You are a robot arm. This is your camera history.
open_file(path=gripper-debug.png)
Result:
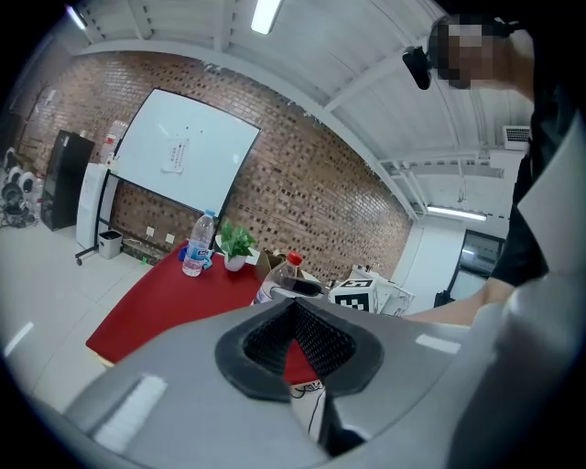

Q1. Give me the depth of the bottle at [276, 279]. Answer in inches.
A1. 10.9 inches.

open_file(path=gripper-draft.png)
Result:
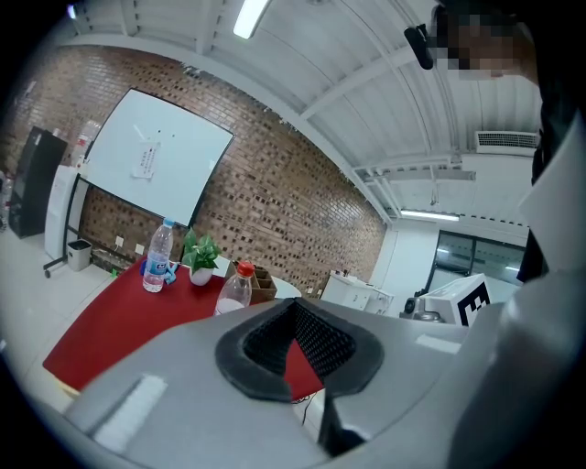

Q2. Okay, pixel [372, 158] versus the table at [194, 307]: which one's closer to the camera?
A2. The table at [194, 307].

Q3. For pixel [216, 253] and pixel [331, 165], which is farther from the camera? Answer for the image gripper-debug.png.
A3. Pixel [331, 165].

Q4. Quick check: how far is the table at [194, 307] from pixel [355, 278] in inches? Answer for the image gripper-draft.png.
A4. 124.4 inches.

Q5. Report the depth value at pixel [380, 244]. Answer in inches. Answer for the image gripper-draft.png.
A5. 137.6 inches.

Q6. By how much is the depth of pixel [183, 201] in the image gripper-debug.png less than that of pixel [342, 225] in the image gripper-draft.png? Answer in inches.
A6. 58.9 inches.

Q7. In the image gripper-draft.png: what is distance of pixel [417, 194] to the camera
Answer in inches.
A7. 92.4 inches.

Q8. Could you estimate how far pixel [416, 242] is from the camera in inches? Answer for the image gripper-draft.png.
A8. 113.8 inches.

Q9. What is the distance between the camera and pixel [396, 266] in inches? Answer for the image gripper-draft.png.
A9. 120.5 inches.

